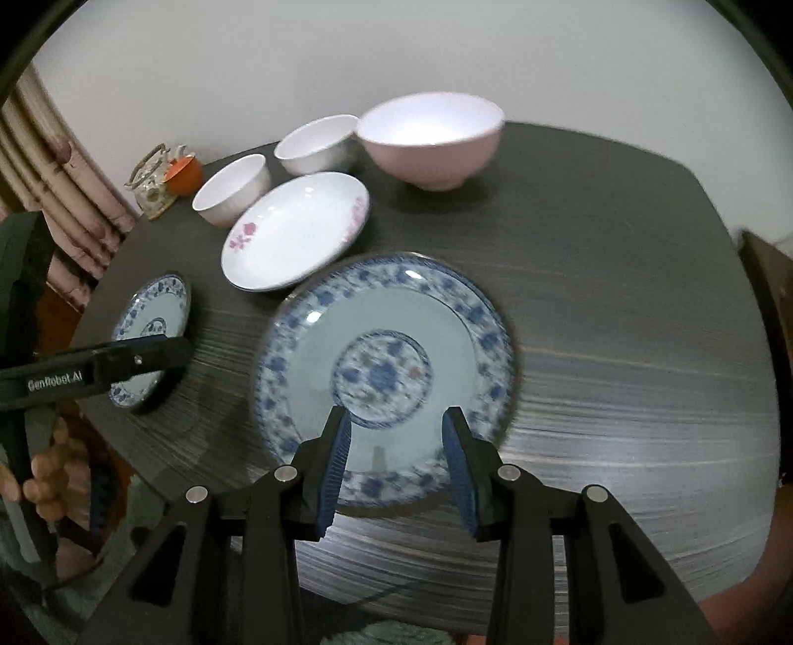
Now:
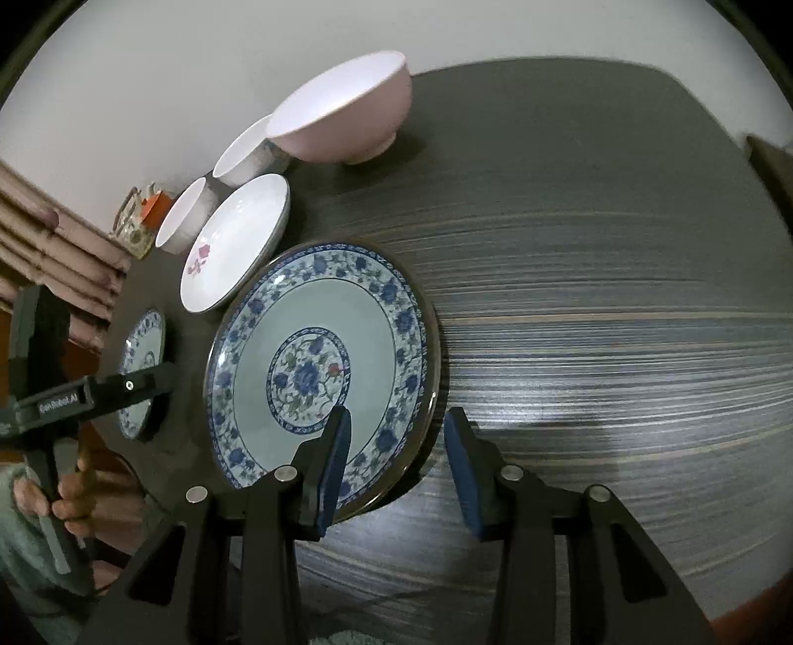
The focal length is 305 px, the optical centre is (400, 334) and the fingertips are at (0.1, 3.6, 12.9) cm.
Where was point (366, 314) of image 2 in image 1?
[448, 328]
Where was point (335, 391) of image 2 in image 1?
[415, 392]
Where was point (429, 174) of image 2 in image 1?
[496, 219]
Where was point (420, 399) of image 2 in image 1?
[507, 406]
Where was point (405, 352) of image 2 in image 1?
[488, 366]
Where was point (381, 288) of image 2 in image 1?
[467, 309]
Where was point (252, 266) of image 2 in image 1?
[325, 258]
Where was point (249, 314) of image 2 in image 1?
[316, 305]
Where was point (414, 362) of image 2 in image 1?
[498, 376]
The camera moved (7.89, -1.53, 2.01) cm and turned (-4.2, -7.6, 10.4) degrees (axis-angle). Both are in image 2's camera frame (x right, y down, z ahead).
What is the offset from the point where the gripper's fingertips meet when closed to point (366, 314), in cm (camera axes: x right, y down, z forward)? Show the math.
Same point in image 1: (448, 328)
Lens distortion: small
Without the rotation = (448, 328) rotated by (4.2, 7.6, -10.4) degrees = (487, 292)
Parallax in x = 487 - 366 = 121 px
Pixels from centre = 487 - 400 = 87 px
Depth = (focal length * move right - pixels from centre * move ahead) / parallax = (305 * 7.89 - 87 * 2.01) / 121 = (2406.45 - 174.87) / 121 = 2231.58 / 121 = 18.4 cm
Right of the camera = (x - centre x) * depth / focal length = (366 - 400) * 18.4 / 305 = -2.1 cm
Down from the camera = (y - centre y) * depth / focal length = (314 - 334) * 18.4 / 305 = -1.2 cm
From the fingertips = (right, down, depth) - fingertips = (-2.1, -1.2, 18.4) - (0.1, 3.6, 12.9) = (-2.2, -4.8, 5.5) cm
Would the fingertips close on that exact spot? no
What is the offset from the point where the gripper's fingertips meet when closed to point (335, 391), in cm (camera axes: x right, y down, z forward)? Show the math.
Same point in image 1: (415, 392)
Lens distortion: small
Without the rotation = (415, 392) rotated by (4.2, 7.6, -10.4) degrees = (464, 363)
Parallax in x = 464 - 335 = 129 px
Pixels from centre = 464 - 400 = 64 px
Depth = (focal length * move right - pixels from centre * move ahead) / parallax = (305 * 7.89 - 64 * 2.01) / 129 = (2406.45 - 128.64) / 129 = 2277.81 / 129 = 17.7 cm
Right of the camera ~ -3.9 cm
Down from the camera ~ 3.4 cm
From the fingertips = (right, down, depth) - fingertips = (-3.9, 3.4, 17.7) - (0.1, 3.6, 12.9) = (-4.0, -0.2, 4.8) cm
Would the fingertips close on that exact spot? no
